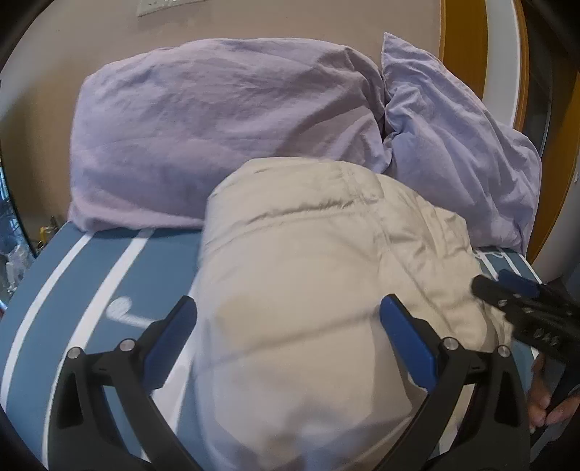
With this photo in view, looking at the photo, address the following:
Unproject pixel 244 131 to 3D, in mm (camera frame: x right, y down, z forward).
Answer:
(-59, -138, 266)

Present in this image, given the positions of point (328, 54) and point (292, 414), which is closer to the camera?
point (292, 414)

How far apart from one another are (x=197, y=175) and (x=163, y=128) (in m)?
0.090

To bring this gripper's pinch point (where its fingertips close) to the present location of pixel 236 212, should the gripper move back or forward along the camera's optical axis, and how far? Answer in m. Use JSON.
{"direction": "forward", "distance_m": 0.040}

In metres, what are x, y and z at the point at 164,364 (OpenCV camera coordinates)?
(-0.048, 0.050, 0.066)

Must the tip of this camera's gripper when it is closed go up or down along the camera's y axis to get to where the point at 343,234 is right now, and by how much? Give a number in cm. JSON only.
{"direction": "up", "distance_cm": 3.6}

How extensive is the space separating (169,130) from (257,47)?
17.7 centimetres

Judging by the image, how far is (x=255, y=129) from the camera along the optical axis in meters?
0.267

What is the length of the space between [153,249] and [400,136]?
1.441ft

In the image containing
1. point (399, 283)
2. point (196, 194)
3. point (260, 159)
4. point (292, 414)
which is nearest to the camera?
point (292, 414)

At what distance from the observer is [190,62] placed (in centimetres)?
22.4

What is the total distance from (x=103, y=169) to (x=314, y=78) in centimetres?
35.4

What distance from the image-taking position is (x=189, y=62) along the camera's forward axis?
22.4 cm

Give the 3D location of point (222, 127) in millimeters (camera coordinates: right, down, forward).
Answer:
(-89, -145, 262)

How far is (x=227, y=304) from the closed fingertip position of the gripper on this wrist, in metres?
0.037

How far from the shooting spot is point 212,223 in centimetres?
17.9

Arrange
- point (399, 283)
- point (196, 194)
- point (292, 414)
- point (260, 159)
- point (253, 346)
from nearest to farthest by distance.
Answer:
1. point (292, 414)
2. point (253, 346)
3. point (399, 283)
4. point (260, 159)
5. point (196, 194)

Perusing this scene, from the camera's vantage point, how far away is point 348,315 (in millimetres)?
108

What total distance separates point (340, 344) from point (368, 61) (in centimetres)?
41.5

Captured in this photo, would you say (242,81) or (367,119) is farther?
(367,119)

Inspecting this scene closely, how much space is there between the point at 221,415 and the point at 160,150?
0.310 metres

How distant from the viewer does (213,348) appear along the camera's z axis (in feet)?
0.352

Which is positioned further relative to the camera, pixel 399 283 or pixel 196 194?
pixel 196 194

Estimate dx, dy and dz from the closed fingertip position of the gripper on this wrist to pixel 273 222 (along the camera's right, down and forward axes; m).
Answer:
(-0.010, -0.044, 0.023)

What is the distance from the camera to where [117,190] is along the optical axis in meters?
0.273

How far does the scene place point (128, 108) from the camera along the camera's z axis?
0.761 ft

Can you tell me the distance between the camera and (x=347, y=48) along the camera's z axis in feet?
0.845
